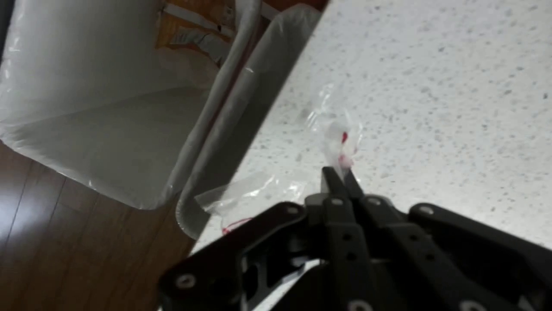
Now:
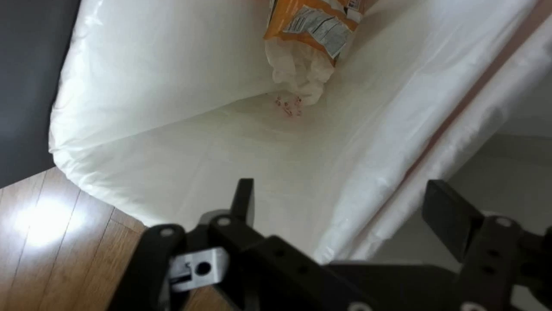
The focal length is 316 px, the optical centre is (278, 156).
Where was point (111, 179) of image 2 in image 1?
[35, 144]
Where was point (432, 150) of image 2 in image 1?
[212, 120]
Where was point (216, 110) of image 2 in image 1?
[124, 101]
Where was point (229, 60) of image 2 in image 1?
[129, 65]
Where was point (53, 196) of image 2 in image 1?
[0, 185]
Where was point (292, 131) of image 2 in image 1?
[188, 116]
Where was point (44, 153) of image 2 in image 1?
out of view
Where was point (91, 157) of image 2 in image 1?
[20, 131]
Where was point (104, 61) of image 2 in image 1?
[24, 72]
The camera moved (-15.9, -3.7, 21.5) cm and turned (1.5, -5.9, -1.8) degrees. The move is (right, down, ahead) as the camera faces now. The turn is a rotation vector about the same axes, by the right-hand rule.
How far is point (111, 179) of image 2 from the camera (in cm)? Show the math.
In image 1: (35, 144)
Lens distortion: small
Corrected for the turn = (35, 144) rotated by (-1.5, 5.9, 1.8) degrees = (84, 146)
Parallax in y = 146 - 179 = -33 px
Pixels from centre = 146 - 156 = -10 px
Depth = (focal length × move down - pixels from centre × move ahead) / parallax = (316 × (-3.7) - (-10) × 21.5) / (-33) = (-1169.2 - (-215)) / (-33) = -954.2 / (-33) = 28.9 cm
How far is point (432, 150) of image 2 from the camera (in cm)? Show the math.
In image 1: (212, 120)
Lens distortion: small
Corrected for the turn = (212, 120) rotated by (-1.5, 5.9, 1.8) degrees = (246, 127)
Parallax in x = 246 - 432 = -186 px
Pixels from centre = 246 - 278 = -32 px
Depth = (focal length × move right - pixels from centre × move ahead) / parallax = (316 × (-15.9) - (-32) × 21.5) / (-186) = (-5024.4 - (-688)) / (-186) = -4336.4 / (-186) = 23.3 cm
